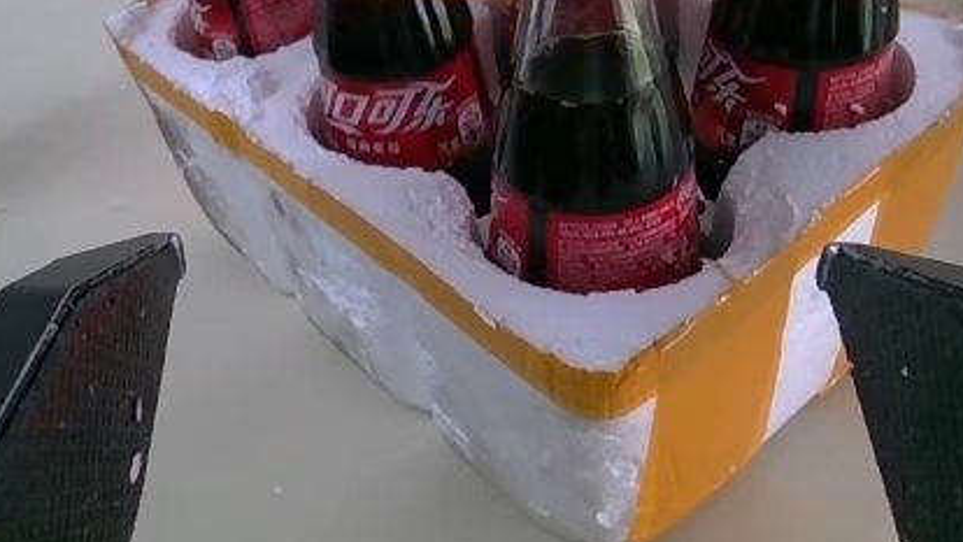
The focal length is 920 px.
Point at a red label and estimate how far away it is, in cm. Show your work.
Pixel: (636, 250)
Edges: (491, 235), (698, 233)
Apparent size = sqrt((698 - 491)**2 + (235 - 233)**2) = 207 px
True size ~ 4.8 cm
Depth = focal length * true size / apparent size = 920 * 4.8 / 207 = 21.3 cm
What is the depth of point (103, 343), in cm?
8.0
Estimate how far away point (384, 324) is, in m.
0.272
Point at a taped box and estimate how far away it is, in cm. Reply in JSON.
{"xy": [608, 408], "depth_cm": 19.3}
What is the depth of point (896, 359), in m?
0.090
